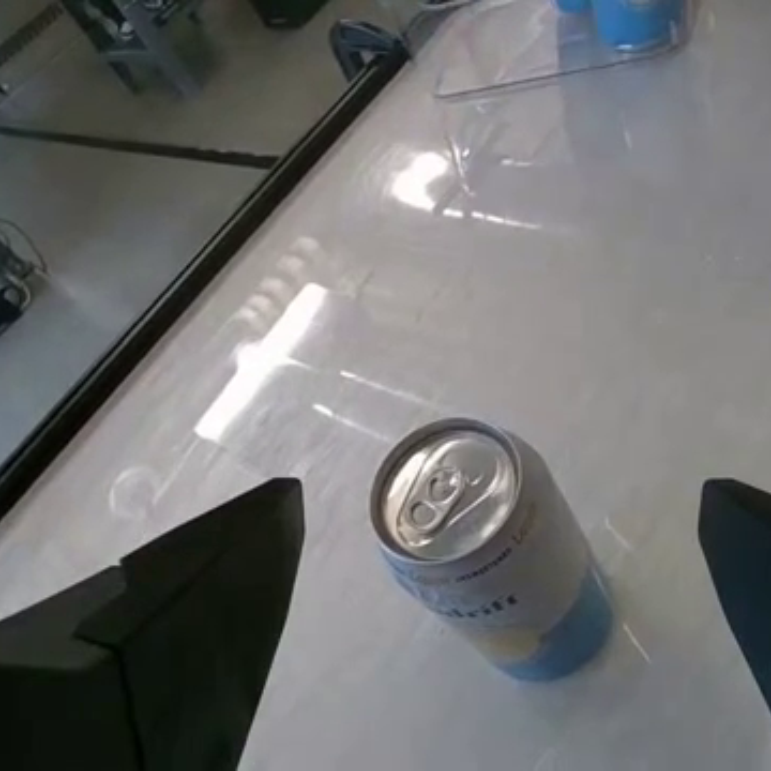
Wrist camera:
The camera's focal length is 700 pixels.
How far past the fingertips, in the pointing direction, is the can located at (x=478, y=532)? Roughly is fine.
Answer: 4 in
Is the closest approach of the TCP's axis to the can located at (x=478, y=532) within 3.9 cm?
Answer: no
